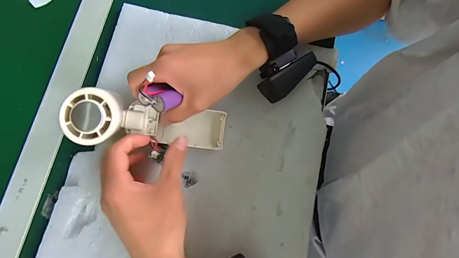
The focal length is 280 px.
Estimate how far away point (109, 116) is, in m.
0.281
